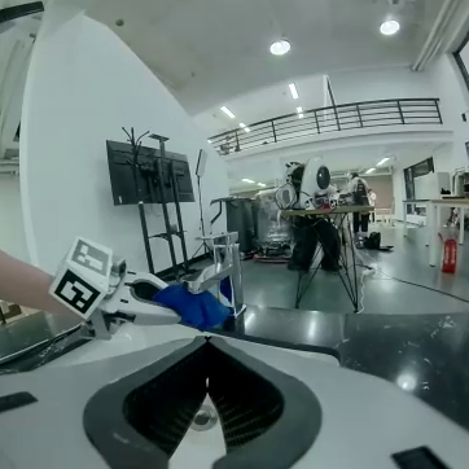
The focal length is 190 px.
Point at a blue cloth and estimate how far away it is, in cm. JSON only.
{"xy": [198, 311], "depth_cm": 29.1}
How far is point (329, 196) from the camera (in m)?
1.21
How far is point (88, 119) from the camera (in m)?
1.48
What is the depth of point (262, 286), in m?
1.99
